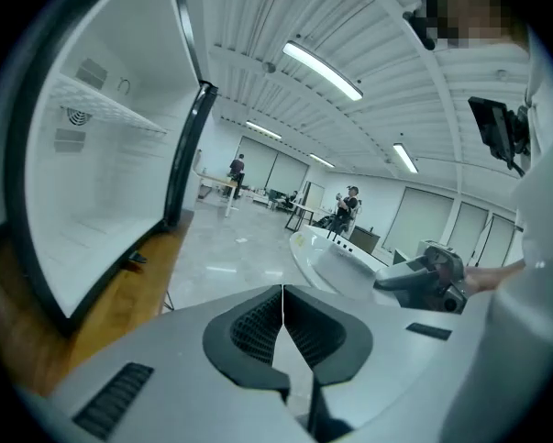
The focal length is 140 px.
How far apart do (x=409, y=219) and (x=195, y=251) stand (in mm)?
6215

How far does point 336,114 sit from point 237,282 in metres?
4.074

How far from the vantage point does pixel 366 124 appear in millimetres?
2722

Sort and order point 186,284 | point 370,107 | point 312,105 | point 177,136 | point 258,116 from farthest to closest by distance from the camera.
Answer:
1. point 258,116
2. point 312,105
3. point 370,107
4. point 186,284
5. point 177,136

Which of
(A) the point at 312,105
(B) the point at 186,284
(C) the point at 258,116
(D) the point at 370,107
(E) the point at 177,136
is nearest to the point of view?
(E) the point at 177,136

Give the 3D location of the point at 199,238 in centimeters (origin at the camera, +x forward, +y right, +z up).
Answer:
(210.3, -125.7, -27.0)

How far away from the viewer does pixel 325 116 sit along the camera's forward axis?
126.37 inches

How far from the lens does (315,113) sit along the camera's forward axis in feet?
10.600

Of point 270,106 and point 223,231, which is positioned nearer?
point 223,231

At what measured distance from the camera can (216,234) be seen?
2440 mm

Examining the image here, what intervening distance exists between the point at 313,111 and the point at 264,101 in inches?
60.19

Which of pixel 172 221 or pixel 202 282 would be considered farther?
pixel 202 282

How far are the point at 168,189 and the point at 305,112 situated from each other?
4400 millimetres

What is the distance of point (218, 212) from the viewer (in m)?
3.644

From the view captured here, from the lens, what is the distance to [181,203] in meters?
0.501

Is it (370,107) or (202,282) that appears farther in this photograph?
(370,107)

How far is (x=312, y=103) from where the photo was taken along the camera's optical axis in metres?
2.535

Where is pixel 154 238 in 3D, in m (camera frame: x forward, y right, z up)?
(0.399, -0.429, -0.061)

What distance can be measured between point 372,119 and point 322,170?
332.5cm

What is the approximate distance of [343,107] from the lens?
253.0 cm

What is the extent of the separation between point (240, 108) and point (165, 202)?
547.4 centimetres

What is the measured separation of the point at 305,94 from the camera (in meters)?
2.382

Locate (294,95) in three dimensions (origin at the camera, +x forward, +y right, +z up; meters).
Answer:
(2.764, 0.433, 3.183)
